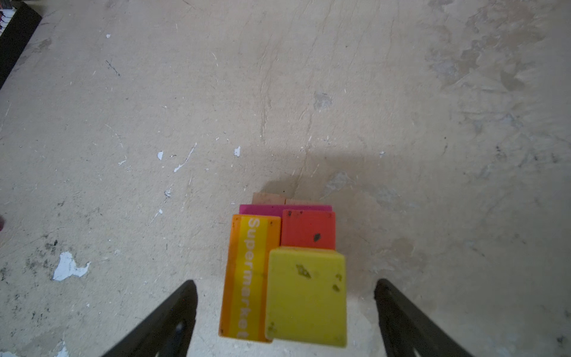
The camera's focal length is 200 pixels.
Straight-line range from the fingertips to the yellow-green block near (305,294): 23 millimeters.
